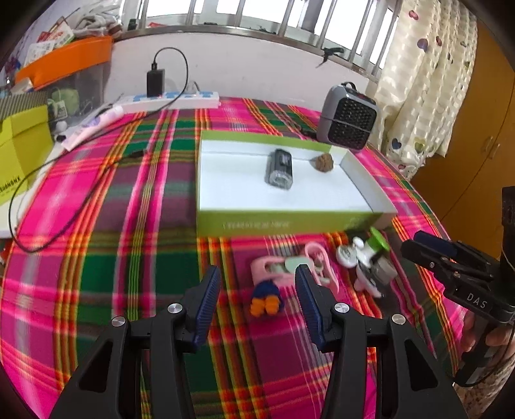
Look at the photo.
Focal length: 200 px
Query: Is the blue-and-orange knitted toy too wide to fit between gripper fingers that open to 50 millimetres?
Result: Nope
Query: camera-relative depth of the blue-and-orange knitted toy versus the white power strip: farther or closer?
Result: Closer
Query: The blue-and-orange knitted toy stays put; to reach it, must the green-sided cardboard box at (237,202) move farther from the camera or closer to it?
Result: Closer
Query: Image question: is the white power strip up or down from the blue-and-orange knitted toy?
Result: Up
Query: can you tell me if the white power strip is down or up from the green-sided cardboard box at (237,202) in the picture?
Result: Up
